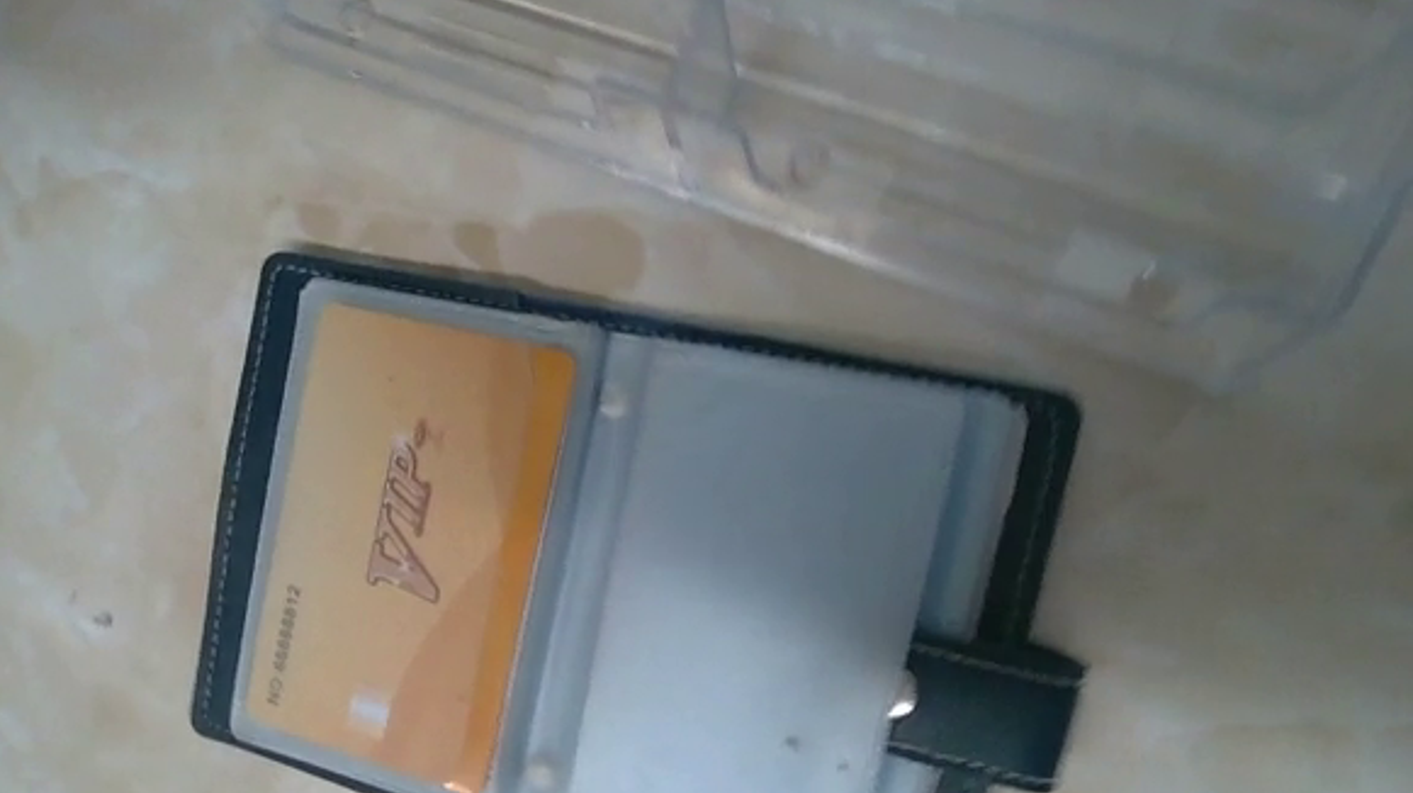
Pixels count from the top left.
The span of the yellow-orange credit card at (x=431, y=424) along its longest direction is 3.4 inches.
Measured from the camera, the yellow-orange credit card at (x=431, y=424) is 7.1 inches away.
